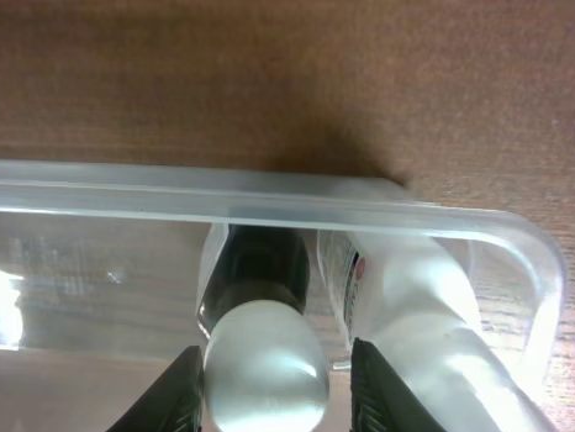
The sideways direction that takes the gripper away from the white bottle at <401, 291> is left.
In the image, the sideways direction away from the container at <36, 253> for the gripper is right.
